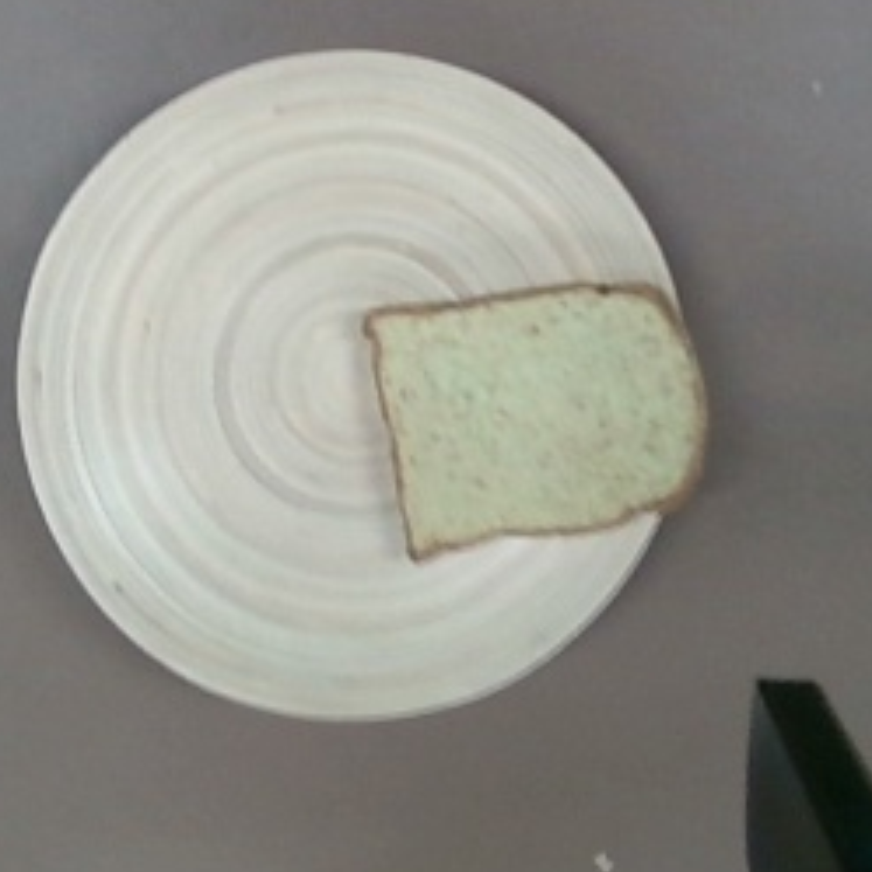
The toast is roughly 15cm across.
The estimated distance from the plate at (x=197, y=439) to the toast at (x=537, y=418) is 16cm.
